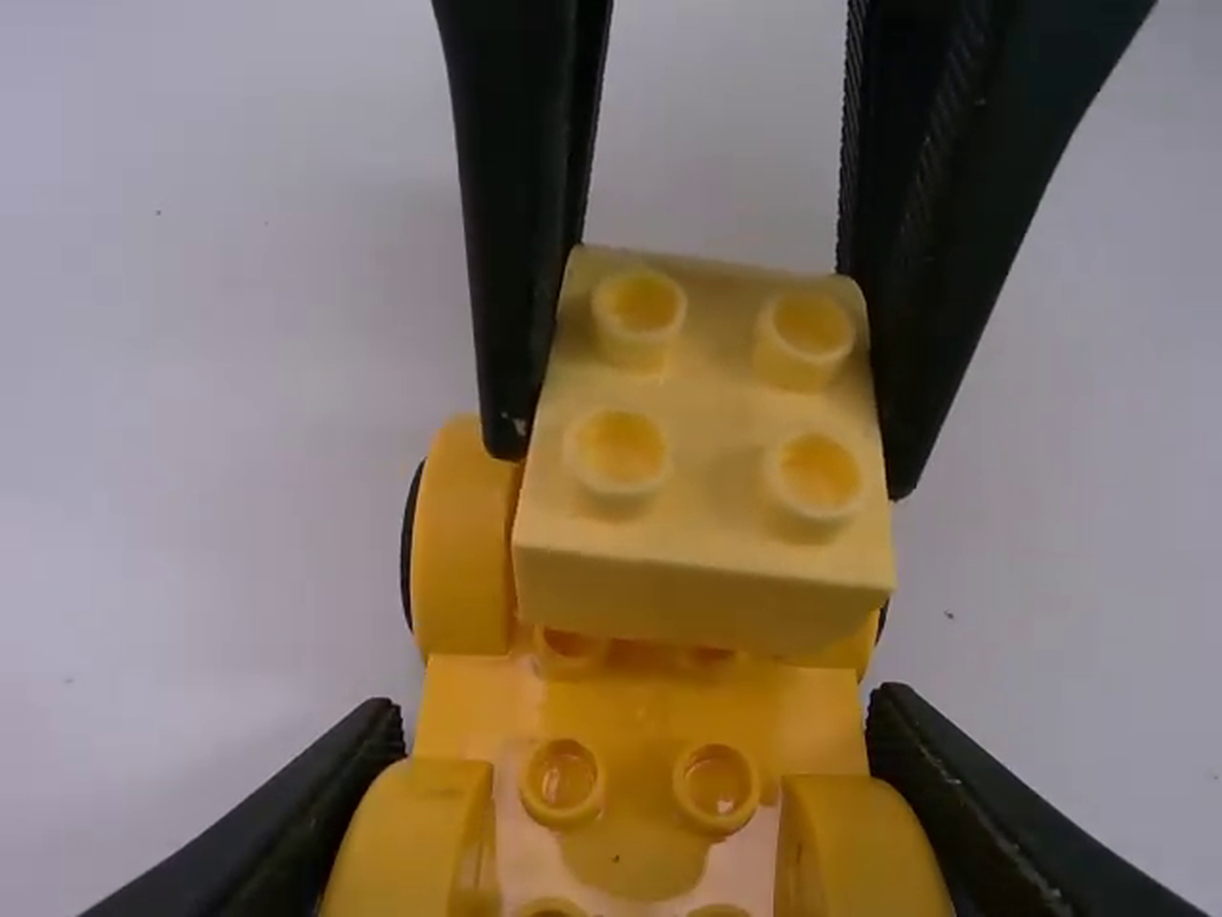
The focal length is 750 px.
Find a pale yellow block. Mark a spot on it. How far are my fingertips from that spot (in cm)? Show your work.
Where the fingertips would meet: pixel (631, 736), depth: about 9.5 cm
Pale yellow block: pixel (707, 518), depth: about 6.6 cm
Ahead = object depth - fingertip depth = 6.6 - 9.5 = -2.9 cm
Right of the fingertips: about 0.7 cm
Down from the fingertips: about -3.0 cm
Straight-line distance = sqrt(ahead^2 + right^2 + down^2) = sqrt((-2.9)^2 + 0.7^2 + (-3.0)^2) = 4.2 cm
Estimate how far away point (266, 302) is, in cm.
15.1
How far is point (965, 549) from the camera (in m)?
0.12
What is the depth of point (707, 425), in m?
0.07
